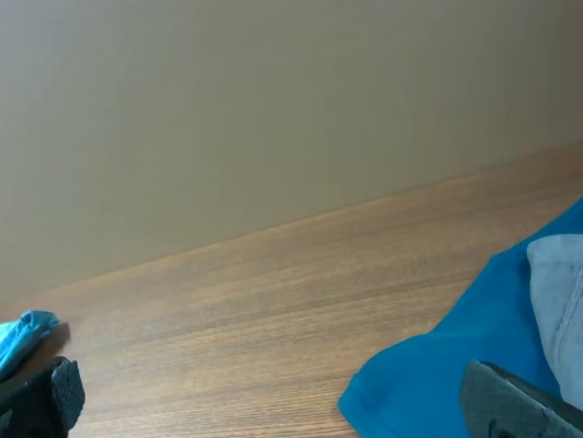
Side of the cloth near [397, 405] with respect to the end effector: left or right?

Right

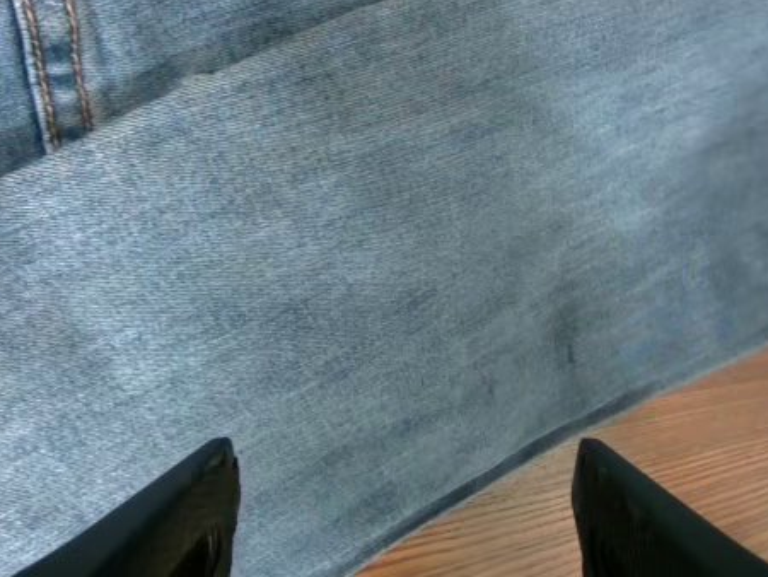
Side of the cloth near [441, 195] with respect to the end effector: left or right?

Right

